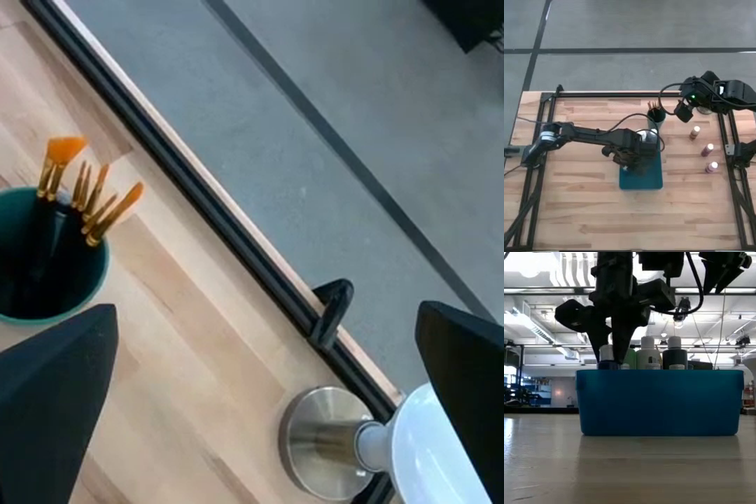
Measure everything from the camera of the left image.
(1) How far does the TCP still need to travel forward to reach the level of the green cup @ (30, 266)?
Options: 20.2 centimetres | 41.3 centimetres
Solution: 20.2 centimetres
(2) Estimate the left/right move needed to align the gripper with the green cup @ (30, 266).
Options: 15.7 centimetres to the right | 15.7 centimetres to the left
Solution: 15.7 centimetres to the left
